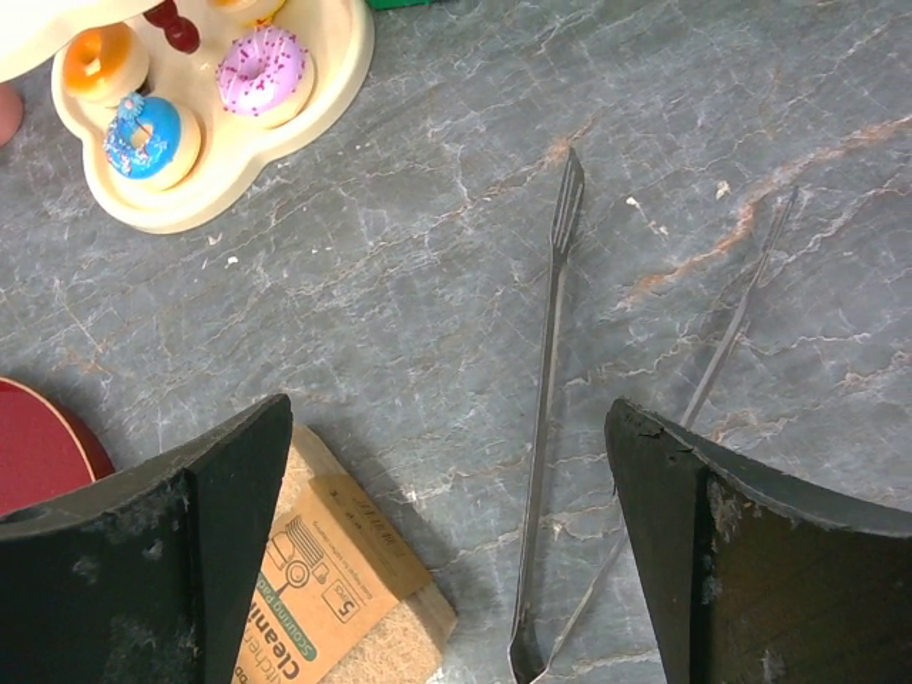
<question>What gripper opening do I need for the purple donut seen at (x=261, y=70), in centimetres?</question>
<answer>6.4 cm</answer>
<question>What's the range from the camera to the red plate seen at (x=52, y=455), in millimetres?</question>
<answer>395 mm</answer>
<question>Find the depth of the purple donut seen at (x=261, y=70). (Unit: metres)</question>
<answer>0.374 m</answer>
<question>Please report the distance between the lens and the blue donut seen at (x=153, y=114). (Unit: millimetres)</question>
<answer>390 mm</answer>
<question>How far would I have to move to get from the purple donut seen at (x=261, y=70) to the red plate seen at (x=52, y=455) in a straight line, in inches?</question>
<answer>12.1 in</answer>
